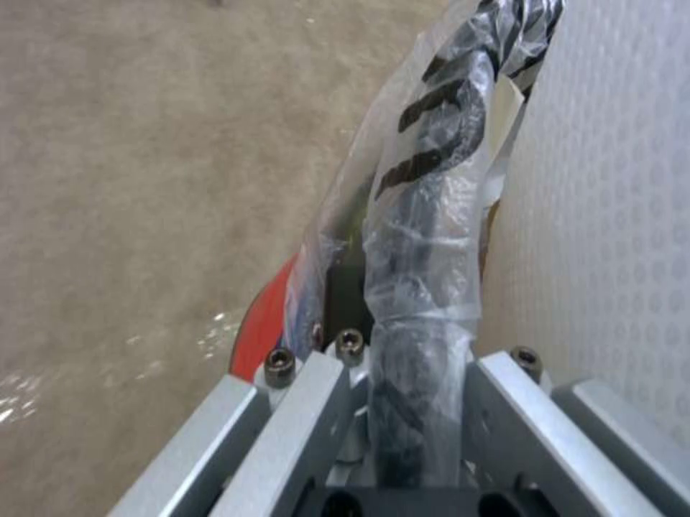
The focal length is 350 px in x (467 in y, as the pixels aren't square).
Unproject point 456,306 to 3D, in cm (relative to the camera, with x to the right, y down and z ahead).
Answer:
(2.9, 1.0, 9.0)

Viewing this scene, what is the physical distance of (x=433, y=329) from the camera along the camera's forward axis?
0.290ft

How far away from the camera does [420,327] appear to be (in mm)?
89

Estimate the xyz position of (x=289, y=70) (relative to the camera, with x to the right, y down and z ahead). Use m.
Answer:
(-0.107, -0.271, 0.687)

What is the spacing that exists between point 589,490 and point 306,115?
2.122 feet

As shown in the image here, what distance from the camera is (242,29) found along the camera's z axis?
690mm

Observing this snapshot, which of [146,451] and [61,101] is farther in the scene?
[61,101]

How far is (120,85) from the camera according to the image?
1.783 ft

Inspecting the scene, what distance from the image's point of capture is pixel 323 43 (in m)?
0.76

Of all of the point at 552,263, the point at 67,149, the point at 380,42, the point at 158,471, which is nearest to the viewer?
the point at 158,471

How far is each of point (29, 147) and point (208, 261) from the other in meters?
0.26

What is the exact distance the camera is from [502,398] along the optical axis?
7.5cm

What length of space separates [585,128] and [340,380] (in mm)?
92

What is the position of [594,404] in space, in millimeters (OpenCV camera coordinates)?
(53, 24, 73)

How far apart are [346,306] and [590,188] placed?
7.8 cm

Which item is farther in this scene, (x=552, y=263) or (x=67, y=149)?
(x=67, y=149)

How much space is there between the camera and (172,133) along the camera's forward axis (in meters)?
0.54

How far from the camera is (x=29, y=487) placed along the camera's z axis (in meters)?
0.34

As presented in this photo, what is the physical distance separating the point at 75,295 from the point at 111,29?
366 millimetres

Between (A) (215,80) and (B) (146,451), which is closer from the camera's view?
(B) (146,451)

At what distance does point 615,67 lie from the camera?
0.313 feet

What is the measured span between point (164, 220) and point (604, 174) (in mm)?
506

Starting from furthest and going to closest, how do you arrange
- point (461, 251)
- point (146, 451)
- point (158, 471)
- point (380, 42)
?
1. point (380, 42)
2. point (146, 451)
3. point (461, 251)
4. point (158, 471)
